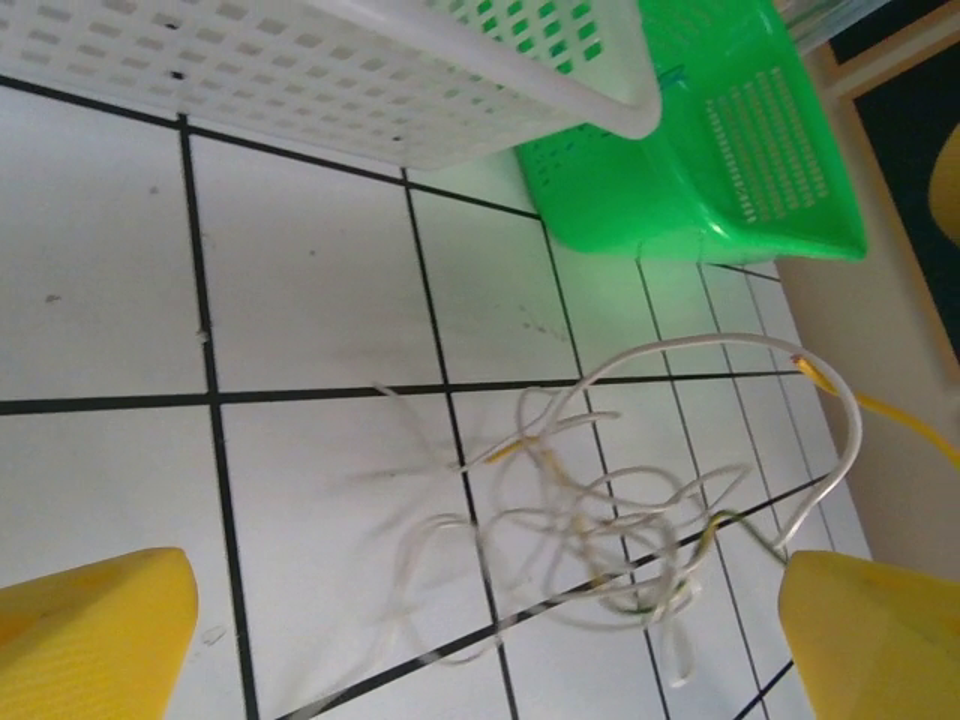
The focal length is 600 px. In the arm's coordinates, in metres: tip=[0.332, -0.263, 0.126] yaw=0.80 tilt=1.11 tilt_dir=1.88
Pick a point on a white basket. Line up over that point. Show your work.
White basket: at (417, 83)
Going straight down, the gripper lands at: (208, 607)
Offset right in the picture ≈ 0.006 m
Offset up in the picture ≈ 0.151 m
Picture right, in the arm's axes = (cos(yaw), sin(yaw)) = (cos(0.80), sin(0.80)) = (0.697, 0.717)
Picture up, in the arm's axes = (-sin(yaw), cos(yaw)) = (-0.717, 0.697)
Move = offset right × picture right + offset up × picture up = 0.006 × (0.697, 0.717) + 0.151 × (-0.717, 0.697) = (-0.104, 0.110) m
Target = tip + move = (0.332, -0.263) + (-0.104, 0.110) = (0.228, -0.153) m
Length of the move = √((-0.104)² + 0.110²) = 0.151 m
Lined up already (within 0.02 m)? 0.151 ≥ 0.02, so no
